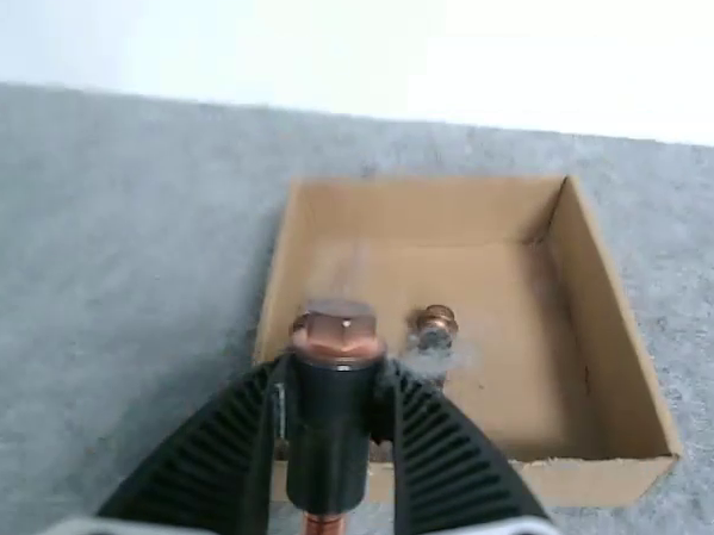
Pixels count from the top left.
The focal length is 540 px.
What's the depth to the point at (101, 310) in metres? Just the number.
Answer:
0.313
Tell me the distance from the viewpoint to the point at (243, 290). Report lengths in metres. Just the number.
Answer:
0.318
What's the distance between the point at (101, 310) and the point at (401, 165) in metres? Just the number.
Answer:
0.223
